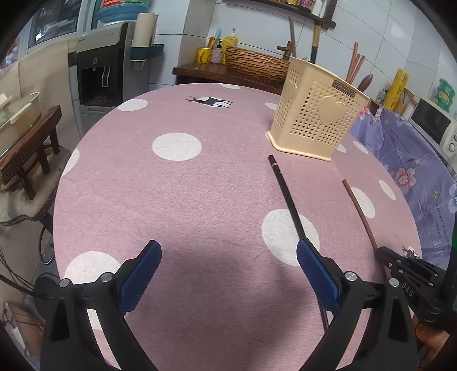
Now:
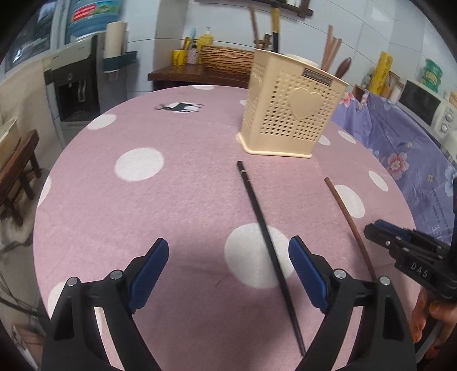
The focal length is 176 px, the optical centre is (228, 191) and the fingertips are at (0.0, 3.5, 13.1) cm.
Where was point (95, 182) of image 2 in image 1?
[130, 158]
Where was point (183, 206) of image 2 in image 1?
[223, 187]
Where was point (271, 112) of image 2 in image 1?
[302, 115]
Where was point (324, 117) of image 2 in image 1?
[346, 125]
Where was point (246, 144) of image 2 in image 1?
[275, 142]
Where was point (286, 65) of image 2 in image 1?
[320, 75]
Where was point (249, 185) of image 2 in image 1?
[281, 176]
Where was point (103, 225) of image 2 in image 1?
[141, 197]
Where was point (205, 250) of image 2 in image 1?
[244, 227]
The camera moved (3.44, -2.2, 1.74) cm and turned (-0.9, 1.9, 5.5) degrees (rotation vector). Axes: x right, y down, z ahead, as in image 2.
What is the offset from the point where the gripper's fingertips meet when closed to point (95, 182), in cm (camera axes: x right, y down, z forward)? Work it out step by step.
In image 1: (130, 158)
Lens distortion: too large to triangulate
Depth ≈ 17.7 cm
Right of the camera ≈ -17.2 cm
Down from the camera ≈ -1.1 cm
From the fingertips = (right, down, depth) − fingertips = (-17.2, -1.1, 17.7) − (0.0, 3.5, 13.1) = (-17.2, -4.6, 4.6) cm
Between the fingers? no
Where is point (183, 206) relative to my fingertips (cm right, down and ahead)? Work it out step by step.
In image 1: (223, 187)
Lens distortion: small
Without the rotation = (223, 187) rotated by (0.9, -1.9, -5.5) degrees = (217, 185)
Parallax in x = 217 − 183 = 34 px
Pixels from centre = 217 − 228 = -11 px
Depth = (focal length × move right − pixels from centre × move ahead) / parallax = (176 × 3.44 − (-11) × 1.74) / 34 = (605.44 − (-19.14)) / 34 = 624.58 / 34 = 18.4 cm
Right of the camera ≈ -4.9 cm
Down from the camera ≈ 1.6 cm
From the fingertips = (right, down, depth) − fingertips = (-4.9, 1.6, 18.4) − (0.0, 3.5, 13.1) = (-4.9, -1.9, 5.3) cm
Between the fingers? no
